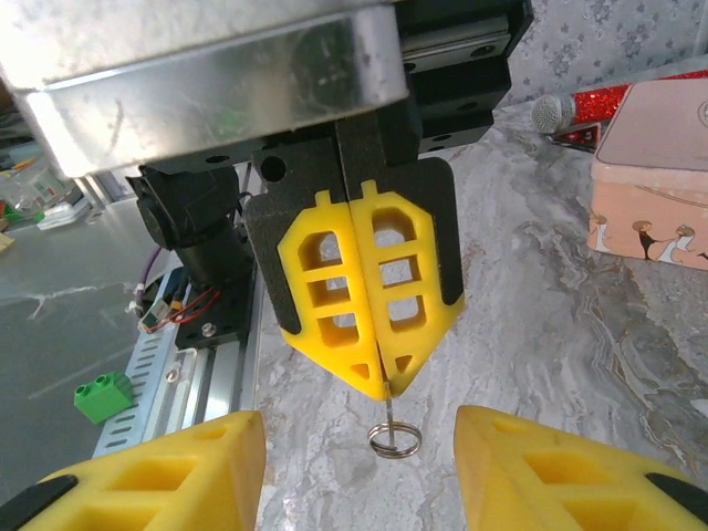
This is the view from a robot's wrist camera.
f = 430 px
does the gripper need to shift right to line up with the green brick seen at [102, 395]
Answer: no
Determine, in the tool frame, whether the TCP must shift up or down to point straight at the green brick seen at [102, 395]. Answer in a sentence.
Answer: To aim directly at the green brick seen at [102, 395], the end effector must shift, in its own frame, down.
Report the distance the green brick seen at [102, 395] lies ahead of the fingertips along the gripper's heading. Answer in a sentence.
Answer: Along the gripper's pointing direction, the green brick seen at [102, 395] lies ahead of the fingertips by 20.0 centimetres.
